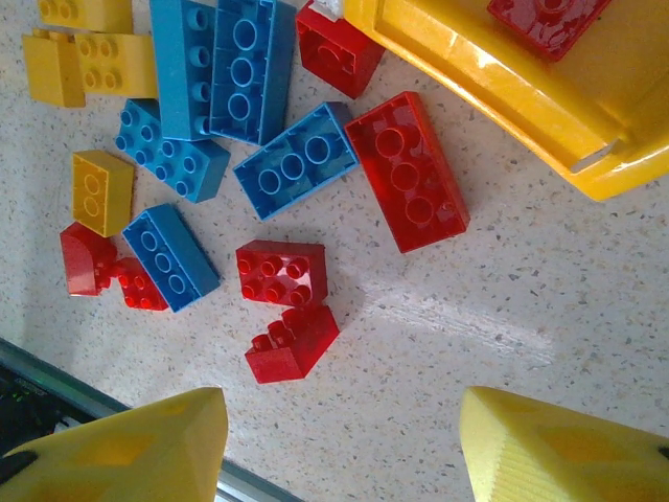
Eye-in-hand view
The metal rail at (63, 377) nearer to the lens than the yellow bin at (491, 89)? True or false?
False.
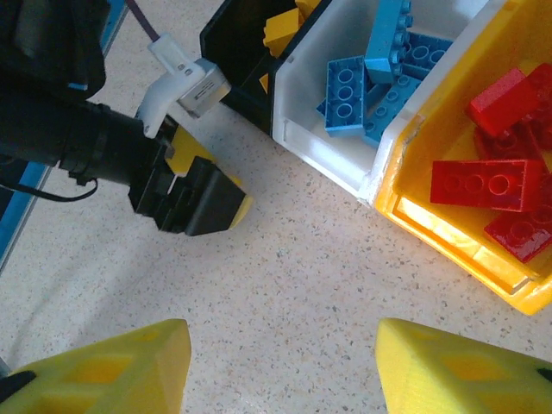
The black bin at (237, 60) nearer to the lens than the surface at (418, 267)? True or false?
False.
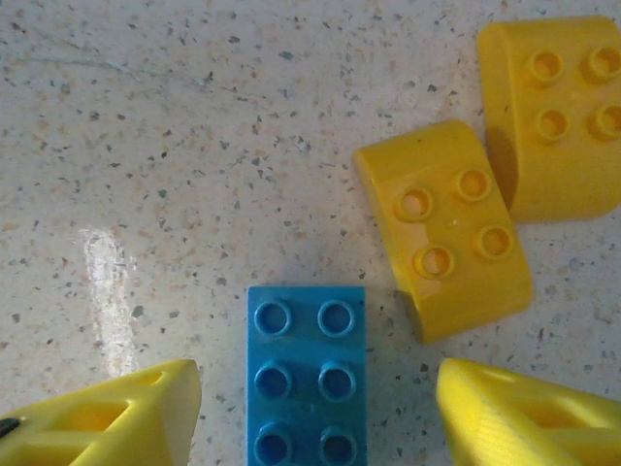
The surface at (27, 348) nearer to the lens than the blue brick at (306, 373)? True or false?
False.
